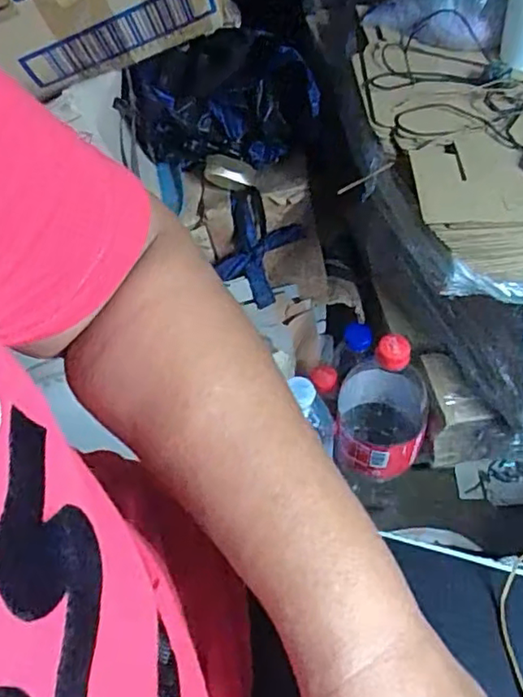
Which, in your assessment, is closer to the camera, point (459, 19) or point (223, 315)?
point (223, 315)

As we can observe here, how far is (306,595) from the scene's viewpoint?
223mm

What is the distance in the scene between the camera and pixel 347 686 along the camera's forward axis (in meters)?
0.214

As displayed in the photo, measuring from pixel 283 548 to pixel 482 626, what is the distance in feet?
0.495

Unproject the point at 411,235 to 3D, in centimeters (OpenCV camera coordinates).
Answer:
(11.7, -8.8, 45.6)

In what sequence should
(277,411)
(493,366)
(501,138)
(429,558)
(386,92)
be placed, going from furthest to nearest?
1. (493,366)
2. (386,92)
3. (501,138)
4. (429,558)
5. (277,411)

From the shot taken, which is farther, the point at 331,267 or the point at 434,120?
the point at 331,267

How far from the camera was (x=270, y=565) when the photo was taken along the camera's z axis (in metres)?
0.229

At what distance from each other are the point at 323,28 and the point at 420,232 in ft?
1.289

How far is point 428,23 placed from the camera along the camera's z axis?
1.747 ft

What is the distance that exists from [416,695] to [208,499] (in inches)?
3.83

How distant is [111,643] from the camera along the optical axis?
18.2cm

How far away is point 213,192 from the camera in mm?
599

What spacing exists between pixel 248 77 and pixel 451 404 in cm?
38.3

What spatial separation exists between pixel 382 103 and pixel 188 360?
0.354m

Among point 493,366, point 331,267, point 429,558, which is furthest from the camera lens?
point 331,267

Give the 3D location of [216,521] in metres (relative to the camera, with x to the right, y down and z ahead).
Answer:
(-0.017, 0.065, 0.240)

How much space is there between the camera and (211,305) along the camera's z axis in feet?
0.876

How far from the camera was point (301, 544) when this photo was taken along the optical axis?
0.748ft

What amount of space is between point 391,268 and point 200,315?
0.466 metres

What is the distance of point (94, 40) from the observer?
45.9 centimetres

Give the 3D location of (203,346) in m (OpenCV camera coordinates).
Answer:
(-0.024, -0.002, 0.256)

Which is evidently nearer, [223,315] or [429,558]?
[223,315]
